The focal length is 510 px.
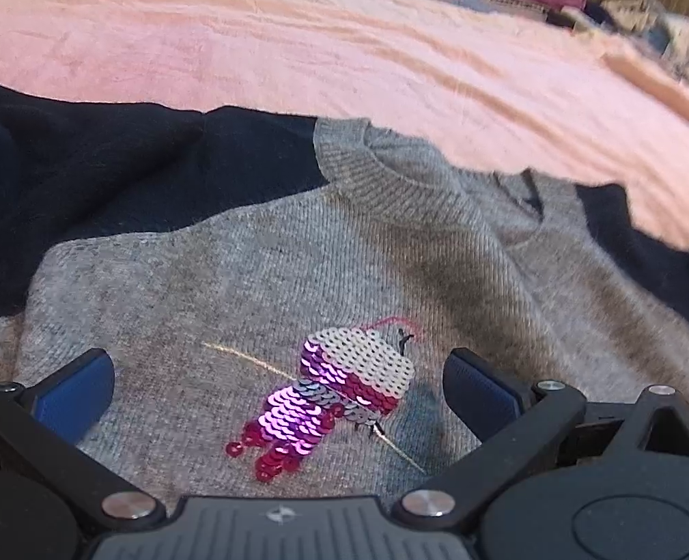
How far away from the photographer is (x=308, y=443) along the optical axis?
0.14 meters

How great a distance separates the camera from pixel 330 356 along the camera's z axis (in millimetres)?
163

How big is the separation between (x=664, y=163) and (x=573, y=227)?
20.9cm

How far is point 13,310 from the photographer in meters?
0.14

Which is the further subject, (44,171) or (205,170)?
(205,170)

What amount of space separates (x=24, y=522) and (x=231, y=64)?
34.5cm

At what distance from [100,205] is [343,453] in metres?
0.13

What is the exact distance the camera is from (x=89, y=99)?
26.2 centimetres

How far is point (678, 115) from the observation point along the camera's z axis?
0.53 meters

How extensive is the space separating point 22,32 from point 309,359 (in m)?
0.37

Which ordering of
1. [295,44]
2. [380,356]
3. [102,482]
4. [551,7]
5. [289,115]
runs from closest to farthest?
[102,482] < [380,356] < [289,115] < [295,44] < [551,7]

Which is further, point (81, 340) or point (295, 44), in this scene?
point (295, 44)

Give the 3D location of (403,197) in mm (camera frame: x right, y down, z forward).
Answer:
(27, -37, 228)

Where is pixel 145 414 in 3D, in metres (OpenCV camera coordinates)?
(-0.054, 0.039, 0.132)

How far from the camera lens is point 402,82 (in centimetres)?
38.2

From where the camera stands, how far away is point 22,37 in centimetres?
31.0

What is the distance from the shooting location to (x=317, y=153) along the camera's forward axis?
0.827 ft

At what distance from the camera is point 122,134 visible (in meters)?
0.20

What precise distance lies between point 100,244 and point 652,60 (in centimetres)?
133.0

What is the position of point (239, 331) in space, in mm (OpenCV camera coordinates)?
(-34, 17, 162)

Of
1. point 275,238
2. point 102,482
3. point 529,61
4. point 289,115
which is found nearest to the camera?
point 102,482

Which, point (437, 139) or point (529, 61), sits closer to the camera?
point (437, 139)

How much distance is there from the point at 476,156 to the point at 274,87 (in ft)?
0.46
